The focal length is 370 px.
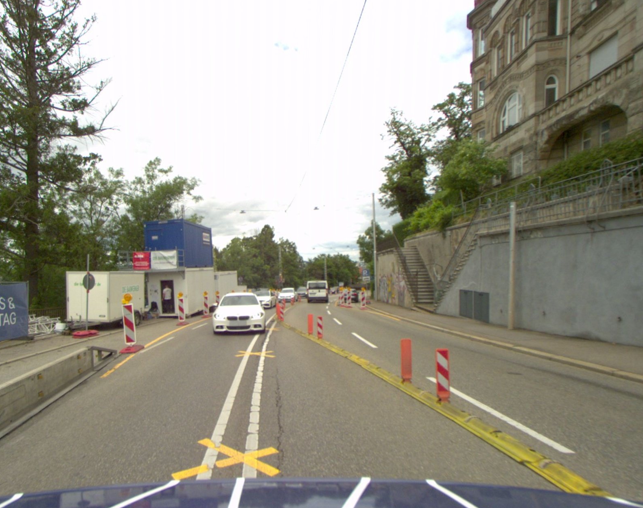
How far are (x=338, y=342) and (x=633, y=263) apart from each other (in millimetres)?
6612

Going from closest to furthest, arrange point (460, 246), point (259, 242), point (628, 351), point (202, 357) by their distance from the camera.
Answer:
1. point (202, 357)
2. point (628, 351)
3. point (460, 246)
4. point (259, 242)

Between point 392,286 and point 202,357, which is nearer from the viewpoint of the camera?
point 202,357

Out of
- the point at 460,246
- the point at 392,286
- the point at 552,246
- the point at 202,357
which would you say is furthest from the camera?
the point at 392,286

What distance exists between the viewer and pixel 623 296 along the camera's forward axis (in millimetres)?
9424

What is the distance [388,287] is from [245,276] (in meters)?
24.2

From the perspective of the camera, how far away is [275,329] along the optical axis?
48.2 ft

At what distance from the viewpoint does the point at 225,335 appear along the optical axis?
41.9 ft

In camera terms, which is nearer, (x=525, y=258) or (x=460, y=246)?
(x=525, y=258)

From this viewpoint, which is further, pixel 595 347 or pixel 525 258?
pixel 525 258

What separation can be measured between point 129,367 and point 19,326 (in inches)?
229

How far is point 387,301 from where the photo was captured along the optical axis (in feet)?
105

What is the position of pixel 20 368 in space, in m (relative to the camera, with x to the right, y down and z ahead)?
(-7.13, 2.69, 7.29)

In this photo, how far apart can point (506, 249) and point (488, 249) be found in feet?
3.57

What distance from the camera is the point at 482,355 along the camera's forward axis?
9.72m

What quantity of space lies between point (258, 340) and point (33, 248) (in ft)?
38.5

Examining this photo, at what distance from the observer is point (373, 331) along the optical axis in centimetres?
1392

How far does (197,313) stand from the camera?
24.4 metres

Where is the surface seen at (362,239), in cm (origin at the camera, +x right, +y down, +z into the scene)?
(409, -152, 4442)

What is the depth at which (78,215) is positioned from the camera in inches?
705

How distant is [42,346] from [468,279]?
15825 mm

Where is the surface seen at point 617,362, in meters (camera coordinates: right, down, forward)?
(5.46, 2.14, 8.31)

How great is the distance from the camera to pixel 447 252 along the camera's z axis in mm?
22115
